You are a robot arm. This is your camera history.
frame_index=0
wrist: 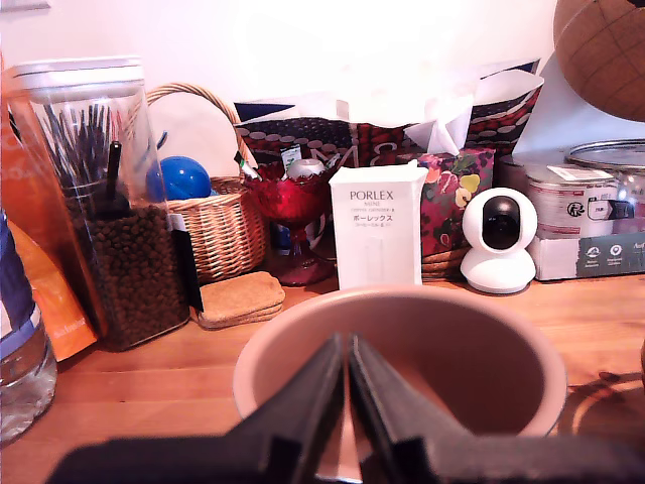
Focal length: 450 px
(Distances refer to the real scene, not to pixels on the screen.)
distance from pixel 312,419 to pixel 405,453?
25 mm
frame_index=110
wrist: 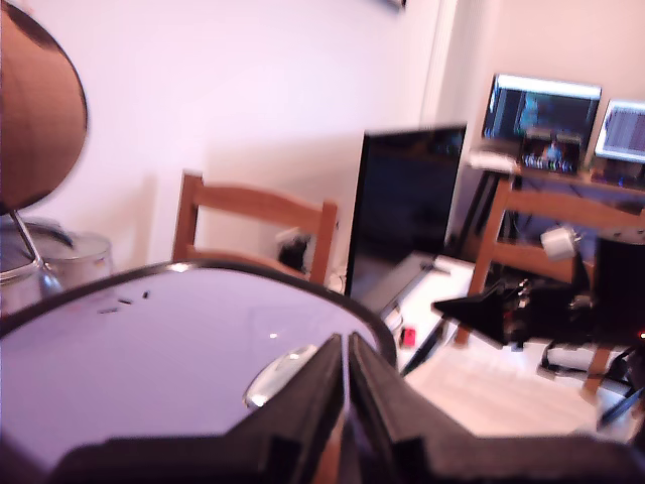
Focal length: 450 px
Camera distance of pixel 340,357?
114 mm
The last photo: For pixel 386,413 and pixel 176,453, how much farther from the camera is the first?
30 mm
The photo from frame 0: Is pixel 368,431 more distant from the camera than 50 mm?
Yes
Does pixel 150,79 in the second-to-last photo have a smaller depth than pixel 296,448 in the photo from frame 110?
No
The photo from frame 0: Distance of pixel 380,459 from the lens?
85 mm
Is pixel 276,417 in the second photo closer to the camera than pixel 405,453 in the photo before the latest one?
No
